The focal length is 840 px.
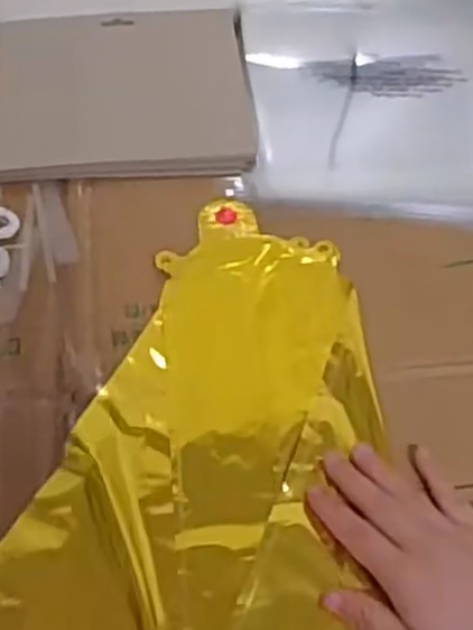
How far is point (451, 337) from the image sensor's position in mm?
562

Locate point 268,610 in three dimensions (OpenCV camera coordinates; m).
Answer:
(0.017, 0.162, 0.473)

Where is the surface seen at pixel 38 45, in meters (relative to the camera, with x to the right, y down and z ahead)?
(-0.161, -0.220, 0.673)

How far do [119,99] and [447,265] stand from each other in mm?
280

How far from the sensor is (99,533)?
484 millimetres

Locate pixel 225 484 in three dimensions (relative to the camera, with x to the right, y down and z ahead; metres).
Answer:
(-0.007, 0.100, 0.503)

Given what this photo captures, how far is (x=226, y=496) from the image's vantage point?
49.9 centimetres

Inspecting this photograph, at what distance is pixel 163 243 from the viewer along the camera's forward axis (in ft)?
1.91

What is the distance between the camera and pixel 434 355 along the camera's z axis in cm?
55.3

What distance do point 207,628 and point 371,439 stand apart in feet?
0.48

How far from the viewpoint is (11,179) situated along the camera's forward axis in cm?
60.3

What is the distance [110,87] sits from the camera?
0.66 metres

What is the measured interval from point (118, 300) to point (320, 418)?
155 mm

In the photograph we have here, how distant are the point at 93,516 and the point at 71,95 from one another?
33.1 centimetres

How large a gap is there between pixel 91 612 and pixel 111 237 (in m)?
0.25

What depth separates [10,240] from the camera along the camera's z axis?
1.901 ft

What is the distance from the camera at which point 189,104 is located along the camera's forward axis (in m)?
0.65

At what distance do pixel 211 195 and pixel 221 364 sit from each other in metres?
0.14

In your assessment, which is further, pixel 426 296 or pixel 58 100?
pixel 58 100
